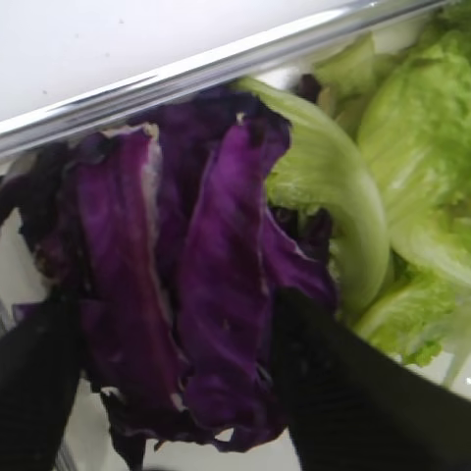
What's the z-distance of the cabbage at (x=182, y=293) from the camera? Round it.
The depth of the cabbage at (x=182, y=293) is 15 cm.
